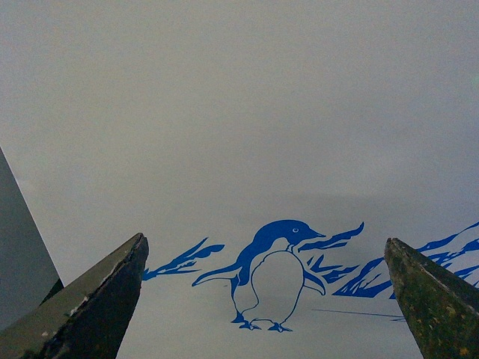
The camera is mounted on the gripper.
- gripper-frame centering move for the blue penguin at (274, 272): 1.9 centimetres to the right, 10.6 centimetres down.
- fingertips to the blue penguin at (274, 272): 14.0 centimetres.
